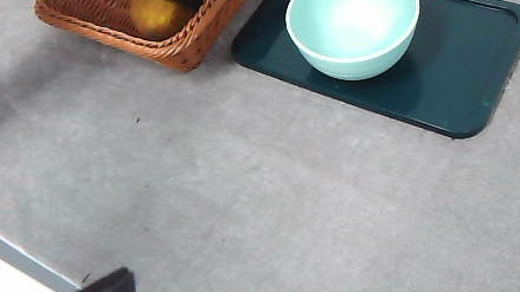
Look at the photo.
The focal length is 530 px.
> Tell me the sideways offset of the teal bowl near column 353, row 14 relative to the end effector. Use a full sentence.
Taken left-right from the claw, the teal bowl near column 353, row 14 is located 0.023 meters right.
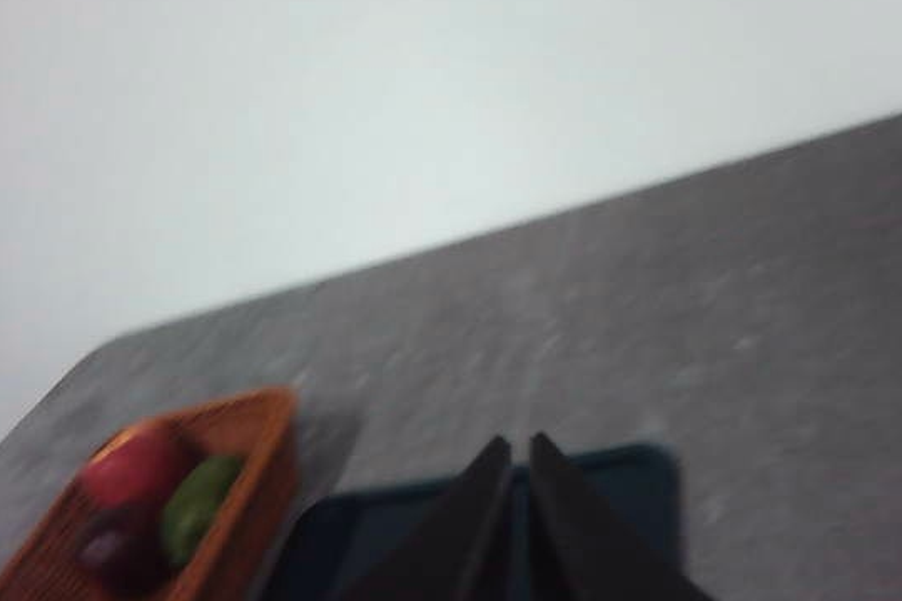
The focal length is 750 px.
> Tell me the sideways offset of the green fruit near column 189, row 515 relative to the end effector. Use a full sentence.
Taken left-right from the claw, the green fruit near column 189, row 515 is located 0.212 meters left.
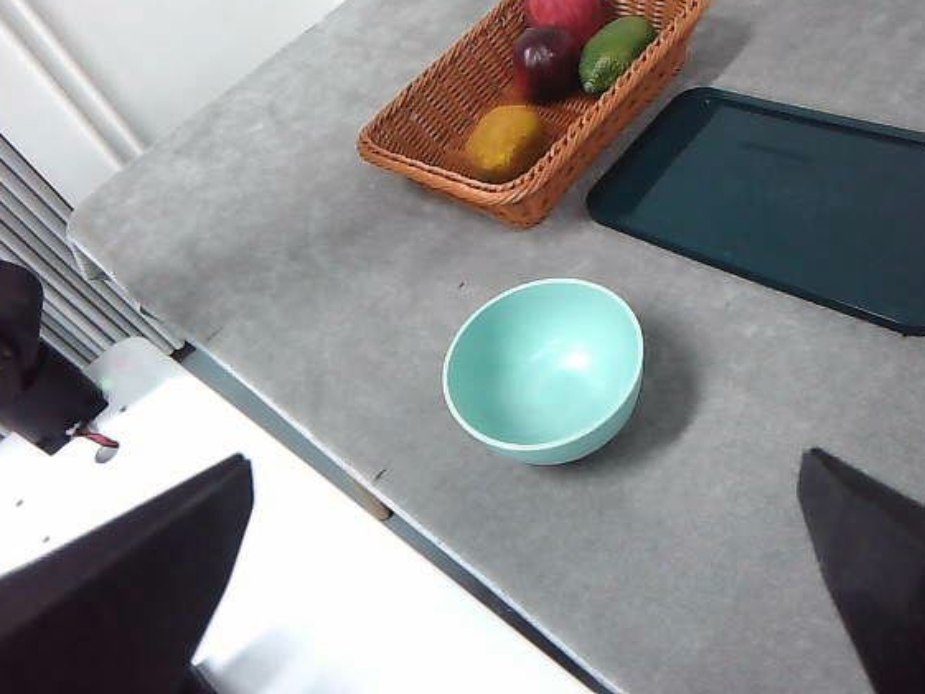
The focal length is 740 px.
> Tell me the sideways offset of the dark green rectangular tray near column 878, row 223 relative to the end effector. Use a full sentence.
Taken left-right from the claw, the dark green rectangular tray near column 878, row 223 is located 0.229 meters right.
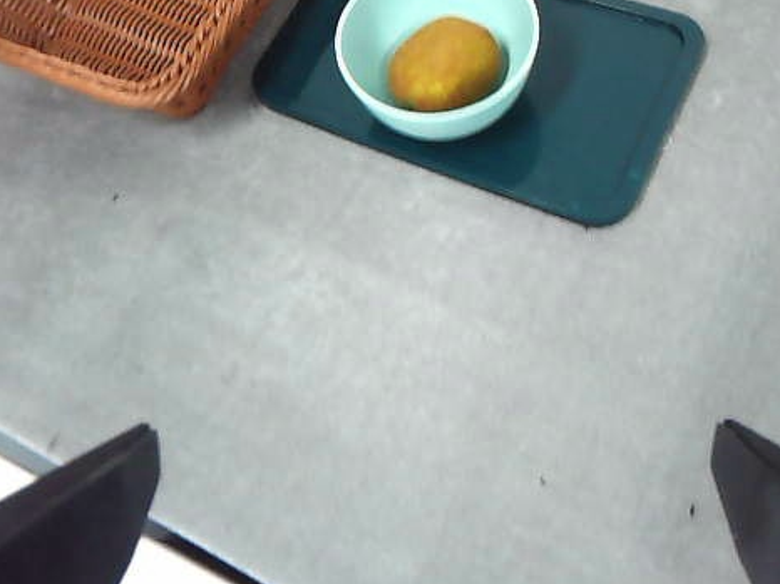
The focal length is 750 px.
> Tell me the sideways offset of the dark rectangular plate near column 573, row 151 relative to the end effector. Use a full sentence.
Taken left-right from the claw, the dark rectangular plate near column 573, row 151 is located 0.084 meters right.
